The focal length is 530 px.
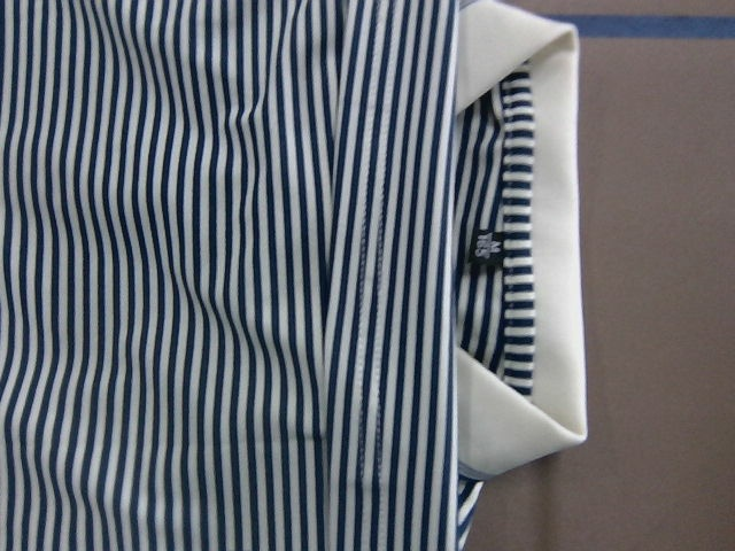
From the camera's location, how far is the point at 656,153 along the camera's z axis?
0.712 feet

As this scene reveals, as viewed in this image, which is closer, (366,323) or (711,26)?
(366,323)

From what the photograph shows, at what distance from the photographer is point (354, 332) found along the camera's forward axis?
0.649 ft

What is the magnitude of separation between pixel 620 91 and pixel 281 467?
20.3cm

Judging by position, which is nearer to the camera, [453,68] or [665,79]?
[453,68]

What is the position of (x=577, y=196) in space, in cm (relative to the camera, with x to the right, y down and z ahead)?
(8.2, -3.0, 21.0)

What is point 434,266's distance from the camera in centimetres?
19.5

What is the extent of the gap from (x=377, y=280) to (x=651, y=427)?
12.2 centimetres

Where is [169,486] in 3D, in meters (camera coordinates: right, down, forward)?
(-0.076, 0.080, 0.201)

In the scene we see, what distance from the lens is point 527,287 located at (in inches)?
7.97

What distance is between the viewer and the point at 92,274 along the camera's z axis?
0.686ft

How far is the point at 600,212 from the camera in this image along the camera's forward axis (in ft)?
0.705

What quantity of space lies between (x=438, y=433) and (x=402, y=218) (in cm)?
7.9

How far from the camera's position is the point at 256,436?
0.201m

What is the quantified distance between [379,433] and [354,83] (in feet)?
0.434

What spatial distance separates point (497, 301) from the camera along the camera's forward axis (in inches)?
8.07

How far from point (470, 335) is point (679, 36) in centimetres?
15.4

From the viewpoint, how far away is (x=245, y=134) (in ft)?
0.696

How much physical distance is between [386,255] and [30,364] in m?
0.145

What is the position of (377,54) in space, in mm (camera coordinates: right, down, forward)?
(3, -84, 203)
